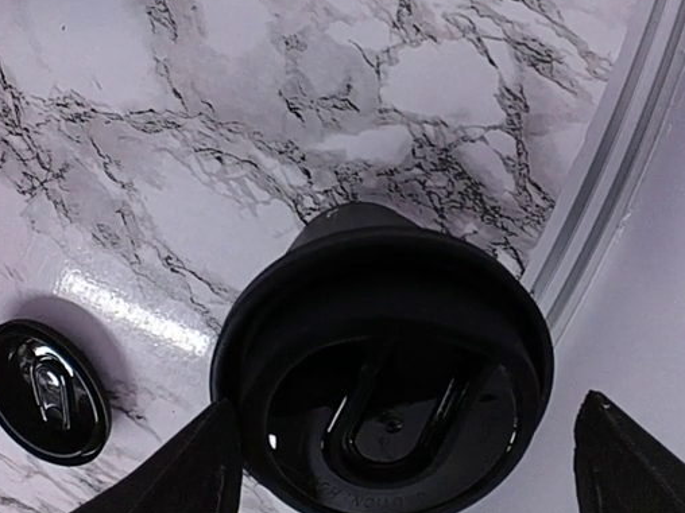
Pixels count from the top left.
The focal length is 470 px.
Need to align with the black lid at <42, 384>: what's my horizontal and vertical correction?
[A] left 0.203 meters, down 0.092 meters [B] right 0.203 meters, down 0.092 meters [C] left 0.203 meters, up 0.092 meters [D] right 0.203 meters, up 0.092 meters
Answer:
[A]
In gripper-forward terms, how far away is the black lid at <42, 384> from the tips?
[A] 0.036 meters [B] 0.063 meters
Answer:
[B]
